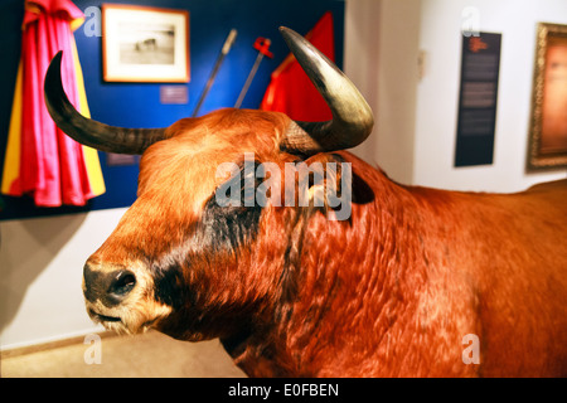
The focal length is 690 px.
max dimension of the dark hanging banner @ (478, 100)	0.89 m
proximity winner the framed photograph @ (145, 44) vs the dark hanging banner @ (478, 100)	The framed photograph
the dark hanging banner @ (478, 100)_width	0.25 m
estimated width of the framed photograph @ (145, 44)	0.50 m
